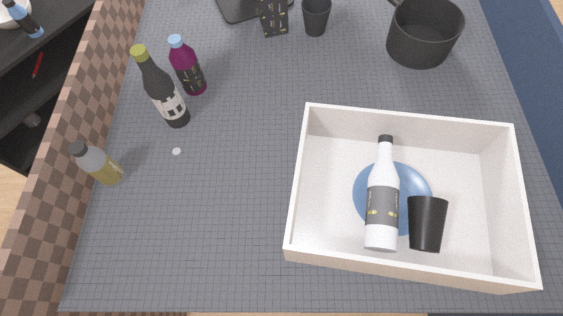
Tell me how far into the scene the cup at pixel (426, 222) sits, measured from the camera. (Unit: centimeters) 57.8 cm
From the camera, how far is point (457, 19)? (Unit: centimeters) 81.1 cm
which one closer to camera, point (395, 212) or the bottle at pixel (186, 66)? Point (395, 212)
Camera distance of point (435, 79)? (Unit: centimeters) 82.3 cm
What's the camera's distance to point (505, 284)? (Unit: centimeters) 50.4 cm
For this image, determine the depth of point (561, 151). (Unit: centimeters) 66.0 cm
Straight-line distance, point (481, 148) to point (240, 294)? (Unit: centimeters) 58.9 cm
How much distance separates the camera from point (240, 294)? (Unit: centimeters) 61.8 cm
